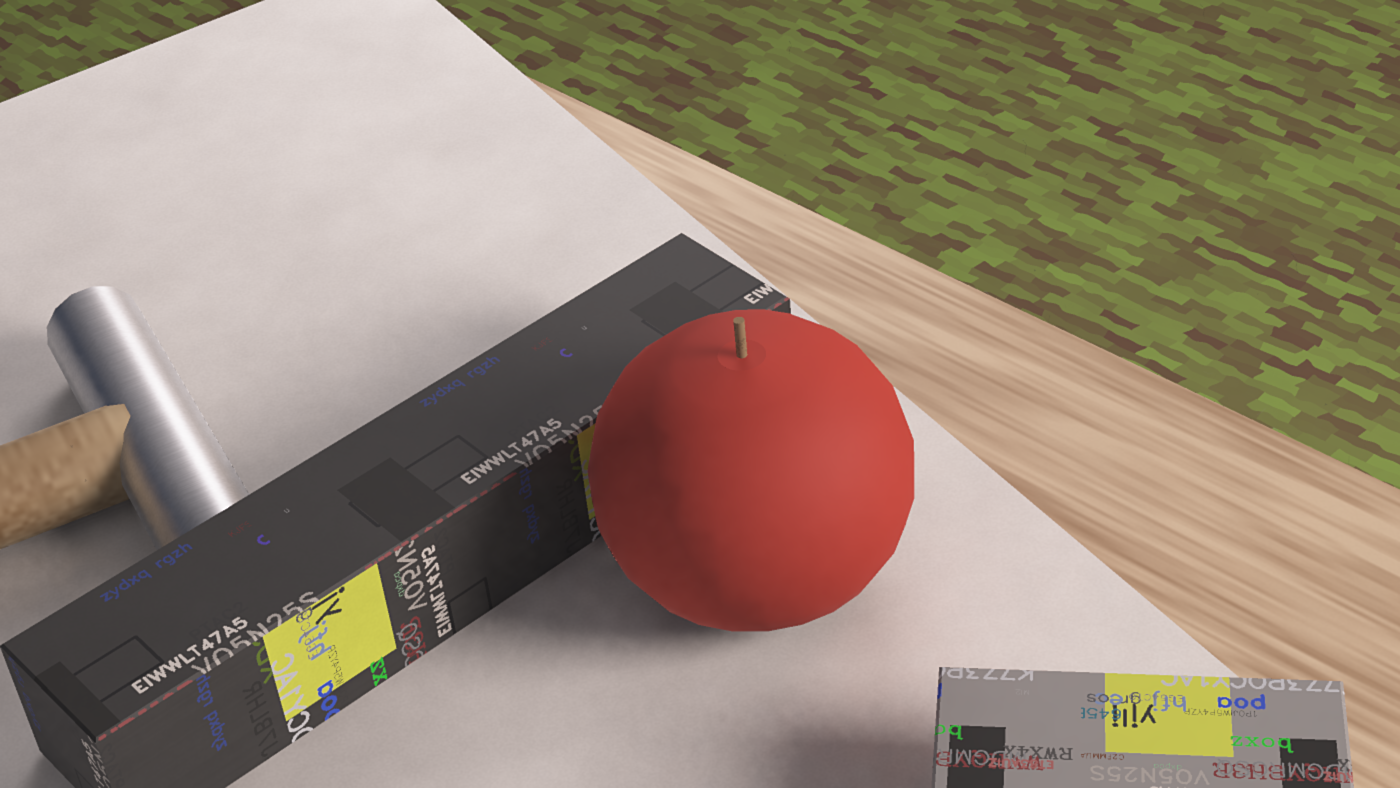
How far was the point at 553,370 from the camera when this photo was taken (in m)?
0.612

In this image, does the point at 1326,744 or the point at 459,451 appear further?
the point at 459,451

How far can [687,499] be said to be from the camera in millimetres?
547

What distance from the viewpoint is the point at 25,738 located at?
58.3 cm

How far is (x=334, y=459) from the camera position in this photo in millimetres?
593

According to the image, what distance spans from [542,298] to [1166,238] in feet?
3.617

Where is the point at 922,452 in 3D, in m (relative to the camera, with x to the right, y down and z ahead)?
(0.058, 0.015, 0.635)

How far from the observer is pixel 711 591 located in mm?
555

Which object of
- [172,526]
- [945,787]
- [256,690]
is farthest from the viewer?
[172,526]

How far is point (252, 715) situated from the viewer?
560mm

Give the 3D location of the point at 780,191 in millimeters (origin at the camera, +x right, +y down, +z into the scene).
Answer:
(60, -150, 1808)

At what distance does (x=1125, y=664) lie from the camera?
1.882ft

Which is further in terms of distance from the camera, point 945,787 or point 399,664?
point 399,664

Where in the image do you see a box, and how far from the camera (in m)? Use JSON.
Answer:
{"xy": [354, 550], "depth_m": 0.568}

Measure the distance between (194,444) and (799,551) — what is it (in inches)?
6.65

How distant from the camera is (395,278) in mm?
709

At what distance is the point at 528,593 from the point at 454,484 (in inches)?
1.57

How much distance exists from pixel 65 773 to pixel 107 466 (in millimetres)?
91
